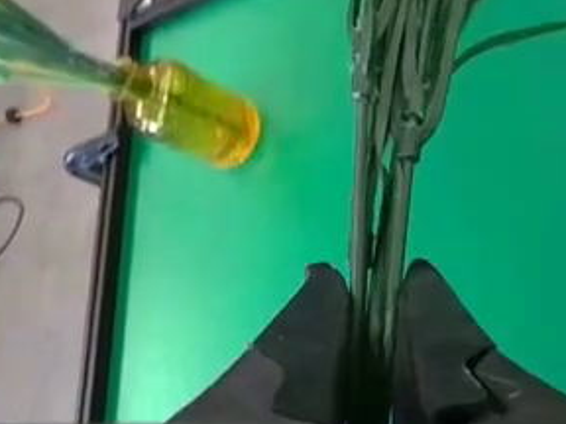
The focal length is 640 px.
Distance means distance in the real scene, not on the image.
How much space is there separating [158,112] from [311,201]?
13.4 centimetres

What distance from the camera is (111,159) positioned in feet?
2.090

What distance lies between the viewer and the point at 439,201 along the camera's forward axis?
1.395 feet

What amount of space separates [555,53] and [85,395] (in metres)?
0.472

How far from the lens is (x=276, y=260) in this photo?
0.499 m

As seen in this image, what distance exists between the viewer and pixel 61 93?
2.427 metres

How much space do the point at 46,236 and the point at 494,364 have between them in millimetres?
2341

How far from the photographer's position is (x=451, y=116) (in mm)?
435

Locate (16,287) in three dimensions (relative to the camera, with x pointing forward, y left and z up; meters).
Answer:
(2.279, 0.942, -0.266)

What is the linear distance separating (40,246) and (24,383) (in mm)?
463

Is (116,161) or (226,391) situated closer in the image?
(226,391)

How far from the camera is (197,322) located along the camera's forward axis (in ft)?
1.747

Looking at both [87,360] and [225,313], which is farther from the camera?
[87,360]

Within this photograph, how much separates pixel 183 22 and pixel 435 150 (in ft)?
1.092

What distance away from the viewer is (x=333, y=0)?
53.0cm

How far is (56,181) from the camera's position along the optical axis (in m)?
2.292

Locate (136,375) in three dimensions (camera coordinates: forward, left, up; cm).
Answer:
(56.2, 12.7, -14.2)

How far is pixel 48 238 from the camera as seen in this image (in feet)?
7.342

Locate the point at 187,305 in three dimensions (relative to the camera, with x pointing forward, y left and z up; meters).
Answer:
(0.544, 0.080, -0.078)

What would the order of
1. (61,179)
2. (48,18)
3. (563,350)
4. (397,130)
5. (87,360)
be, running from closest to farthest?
1. (397,130)
2. (563,350)
3. (87,360)
4. (61,179)
5. (48,18)

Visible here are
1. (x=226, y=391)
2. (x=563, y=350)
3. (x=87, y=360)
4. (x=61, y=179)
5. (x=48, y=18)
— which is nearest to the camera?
(x=226, y=391)

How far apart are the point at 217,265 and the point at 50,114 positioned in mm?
2117

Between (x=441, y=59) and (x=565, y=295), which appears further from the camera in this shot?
(x=565, y=295)
